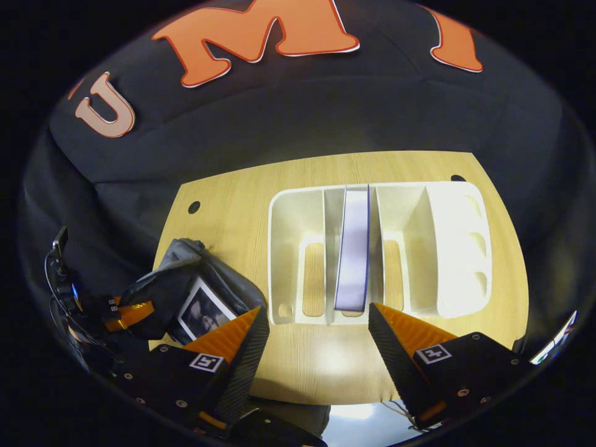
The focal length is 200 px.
The spot at <168, 346> is how far from the camera?
A. 0.030 meters B. 0.014 meters C. 0.006 meters D. 0.065 meters
D
closest to cam between the light wood-grain counter at <319, 363> and the spot at <347, 265>?
A. the light wood-grain counter at <319, 363> B. the spot at <347, 265>
B
Determine whether the white bookshelf at <456, 248> is located at a distance greater than 0.15 meters from the camera.
A. Yes B. No
A
How far back from the lens is the spot at <238, 237>?
A. 0.771 meters B. 1.797 meters C. 1.177 meters D. 0.505 meters
D
